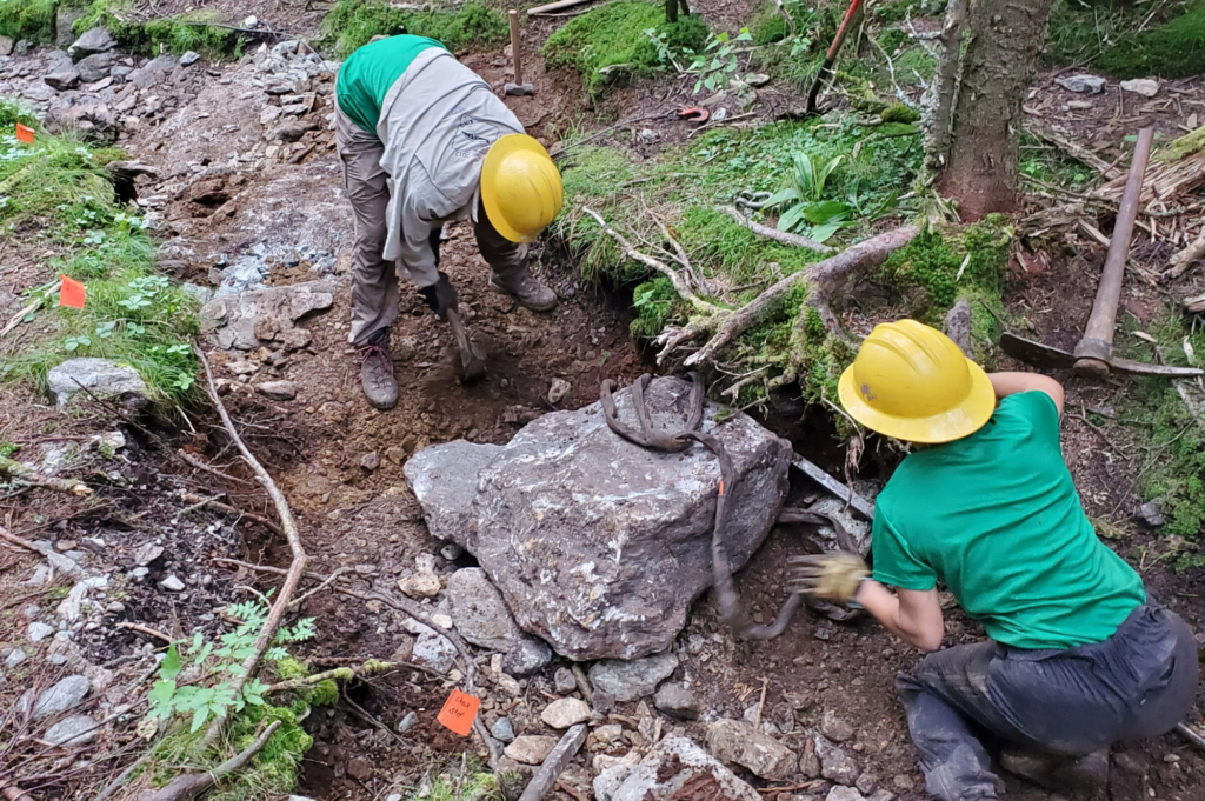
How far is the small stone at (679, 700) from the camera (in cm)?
235.9
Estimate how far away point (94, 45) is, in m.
6.312
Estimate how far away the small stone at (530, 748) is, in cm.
224.0
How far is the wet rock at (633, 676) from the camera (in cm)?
243.2
